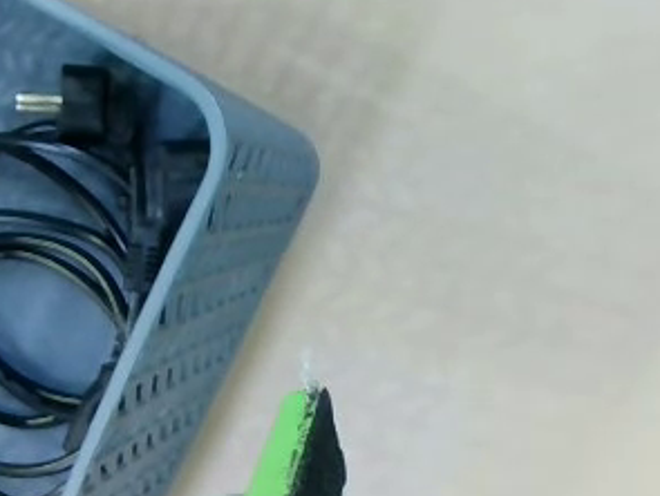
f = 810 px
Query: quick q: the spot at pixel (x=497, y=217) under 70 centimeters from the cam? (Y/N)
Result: Y
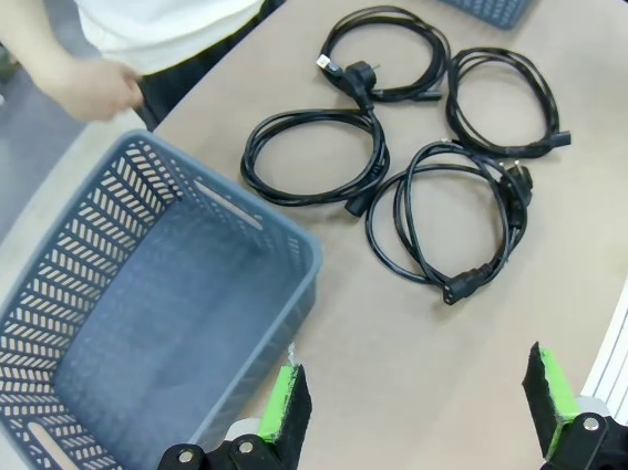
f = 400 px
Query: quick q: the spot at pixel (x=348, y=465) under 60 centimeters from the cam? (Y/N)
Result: Y
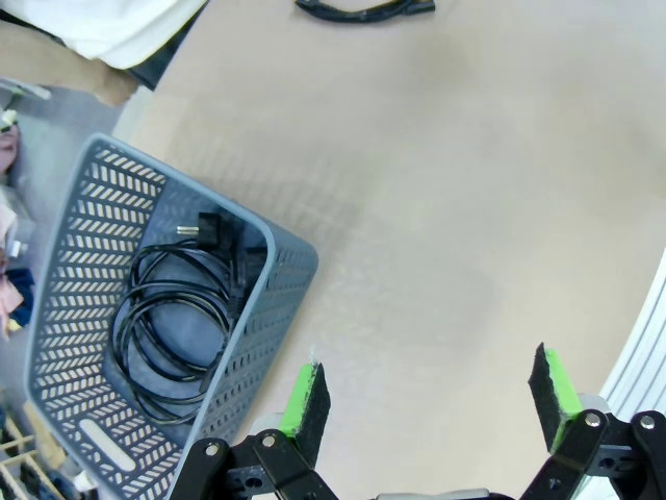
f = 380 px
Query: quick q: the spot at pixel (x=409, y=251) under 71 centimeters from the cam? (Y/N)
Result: Y
